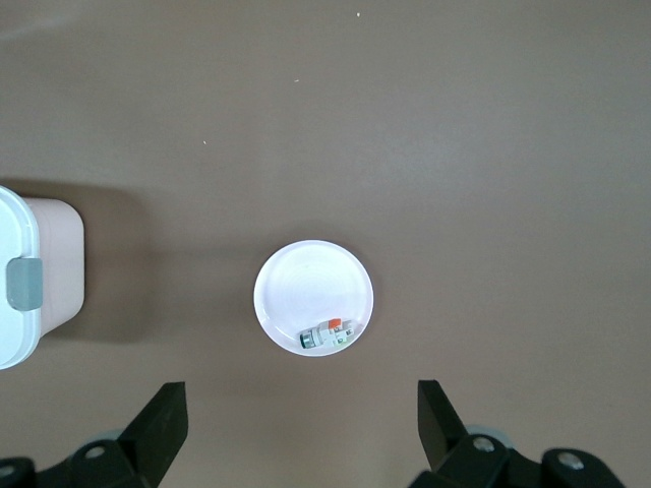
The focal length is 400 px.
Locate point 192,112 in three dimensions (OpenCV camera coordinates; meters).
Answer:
(-0.206, -0.204, 0.598)

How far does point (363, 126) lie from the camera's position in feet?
1.934

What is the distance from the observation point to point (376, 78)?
0.580 m

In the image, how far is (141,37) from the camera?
587 millimetres

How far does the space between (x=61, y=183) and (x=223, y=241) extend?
274 mm

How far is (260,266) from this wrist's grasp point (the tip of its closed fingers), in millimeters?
470

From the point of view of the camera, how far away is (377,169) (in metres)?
0.596

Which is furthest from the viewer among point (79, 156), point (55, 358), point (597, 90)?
point (55, 358)

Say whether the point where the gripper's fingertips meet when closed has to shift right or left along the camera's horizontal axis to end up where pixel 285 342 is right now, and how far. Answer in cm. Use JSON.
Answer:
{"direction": "left", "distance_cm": 5.7}

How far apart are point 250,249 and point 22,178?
0.382 m

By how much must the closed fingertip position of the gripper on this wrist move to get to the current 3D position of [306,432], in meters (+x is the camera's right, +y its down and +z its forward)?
(-0.024, 0.253, 0.492)

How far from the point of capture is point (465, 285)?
24.13 inches

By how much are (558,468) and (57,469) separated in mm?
128

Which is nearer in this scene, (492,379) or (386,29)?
(386,29)

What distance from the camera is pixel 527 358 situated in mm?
623

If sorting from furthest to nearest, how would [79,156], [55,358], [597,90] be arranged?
[55,358], [79,156], [597,90]

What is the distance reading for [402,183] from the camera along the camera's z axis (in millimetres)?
597

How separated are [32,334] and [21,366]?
244 millimetres

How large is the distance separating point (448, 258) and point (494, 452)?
530mm

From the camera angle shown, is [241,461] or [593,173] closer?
[593,173]

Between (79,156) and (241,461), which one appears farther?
(241,461)

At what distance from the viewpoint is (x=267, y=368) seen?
0.644 meters

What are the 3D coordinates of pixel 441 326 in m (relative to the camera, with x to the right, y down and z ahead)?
(0.181, 0.129, 0.623)

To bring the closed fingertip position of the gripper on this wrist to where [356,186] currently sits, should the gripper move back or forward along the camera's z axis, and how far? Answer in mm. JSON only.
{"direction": "forward", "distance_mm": 437}

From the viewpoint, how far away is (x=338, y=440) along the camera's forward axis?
65.5 centimetres

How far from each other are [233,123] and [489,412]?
61.4 centimetres

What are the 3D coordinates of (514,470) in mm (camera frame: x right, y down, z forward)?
(47, 57, 99)
